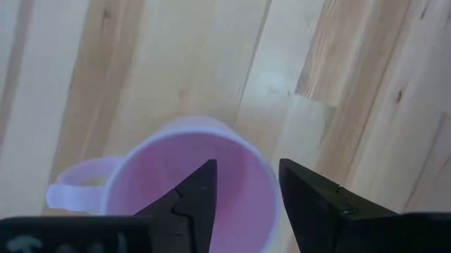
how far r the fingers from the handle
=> 3.8 in, roughly.
